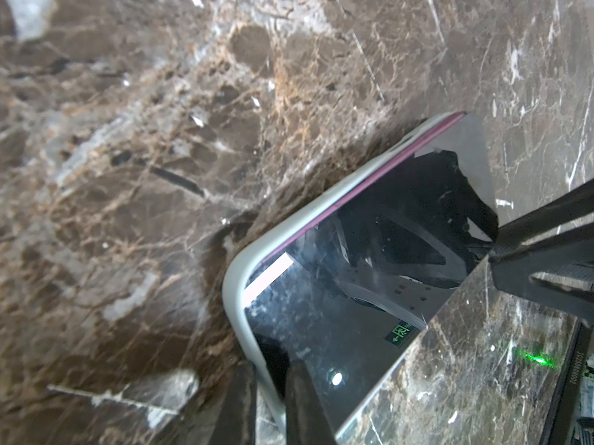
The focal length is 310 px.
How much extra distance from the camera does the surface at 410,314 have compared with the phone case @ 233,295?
Around 5.3 cm
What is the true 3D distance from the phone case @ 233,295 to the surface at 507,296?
Around 22.4 cm
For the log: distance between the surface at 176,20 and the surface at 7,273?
Around 7.4 cm
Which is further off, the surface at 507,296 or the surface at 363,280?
The surface at 507,296
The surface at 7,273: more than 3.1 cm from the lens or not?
Yes
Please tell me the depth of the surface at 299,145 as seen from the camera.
Around 11.2 cm
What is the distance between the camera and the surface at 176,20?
Around 8.2 cm
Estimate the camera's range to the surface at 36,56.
Around 6.3 cm
